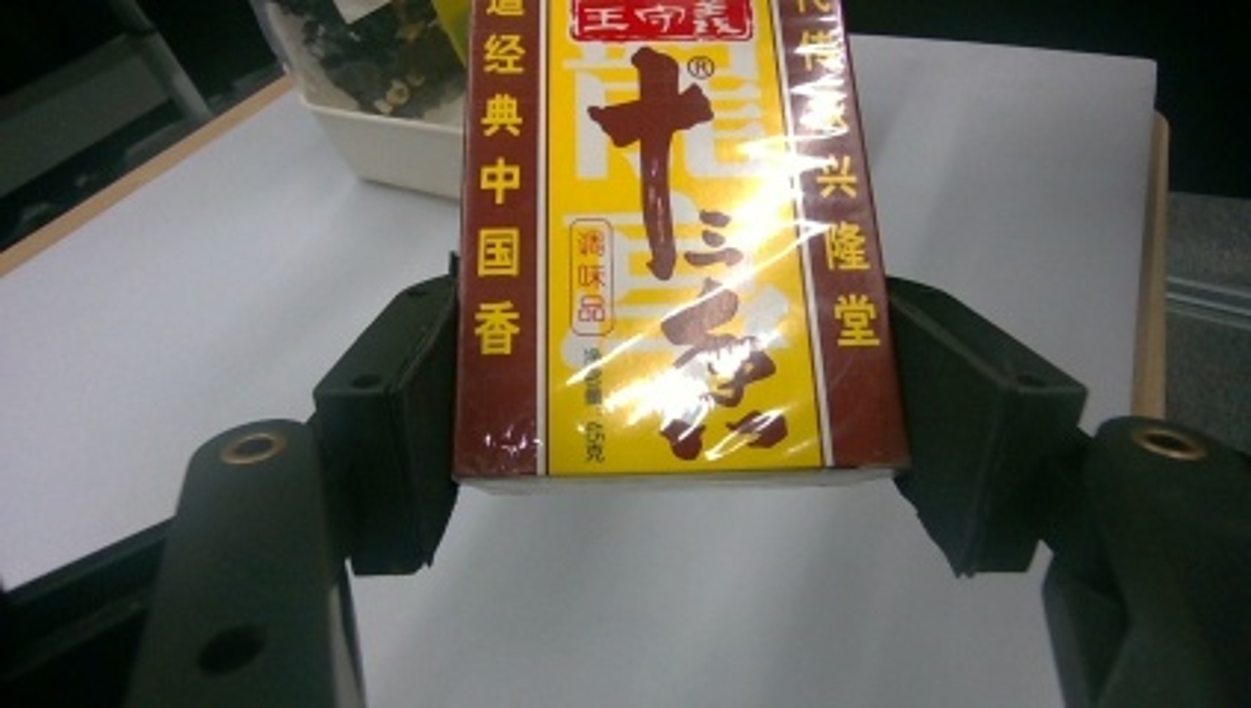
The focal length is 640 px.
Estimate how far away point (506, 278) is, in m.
0.080
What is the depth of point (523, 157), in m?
0.085
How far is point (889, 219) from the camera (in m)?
0.279
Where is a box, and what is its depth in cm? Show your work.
Position in the image: (680, 346)
Edges: (462, 244), (878, 240)
Size in the image = √((878 - 462)² + (244 - 240)²) = 416 px
True size ≈ 5.3 cm
Depth = focal length · true size / size in the image = 640 · 5.3 / 416 = 8.2 cm
